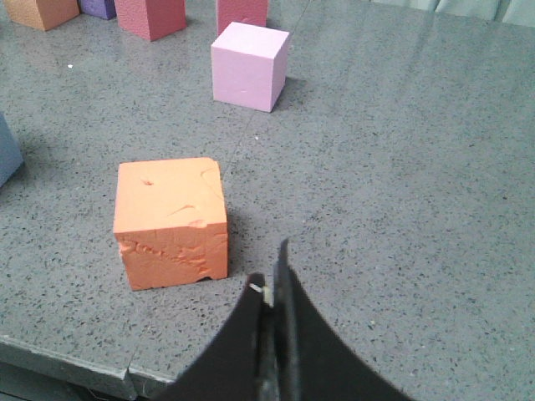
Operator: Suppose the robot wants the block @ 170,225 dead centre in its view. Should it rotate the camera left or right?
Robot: left
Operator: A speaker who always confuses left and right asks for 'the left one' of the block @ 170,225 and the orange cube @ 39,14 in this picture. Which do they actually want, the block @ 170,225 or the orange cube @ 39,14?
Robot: the block
